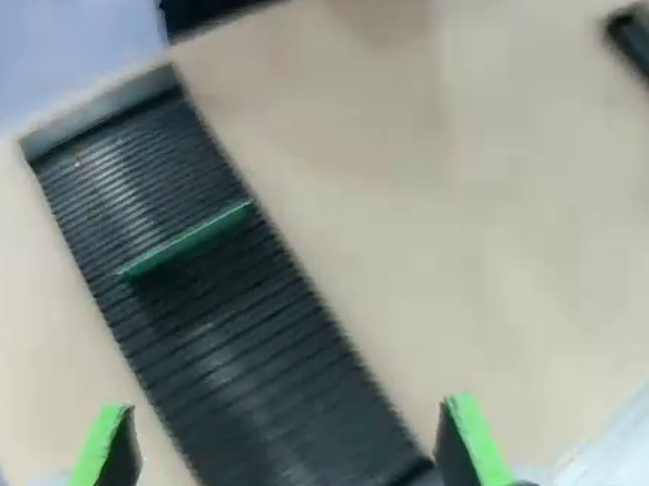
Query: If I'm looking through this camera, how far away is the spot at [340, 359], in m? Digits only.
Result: 0.462
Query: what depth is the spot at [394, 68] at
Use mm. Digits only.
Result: 603
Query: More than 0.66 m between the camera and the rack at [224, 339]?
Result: no
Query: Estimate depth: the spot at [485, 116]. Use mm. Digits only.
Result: 597
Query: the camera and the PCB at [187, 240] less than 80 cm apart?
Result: yes
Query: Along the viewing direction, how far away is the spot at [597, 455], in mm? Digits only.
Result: 624
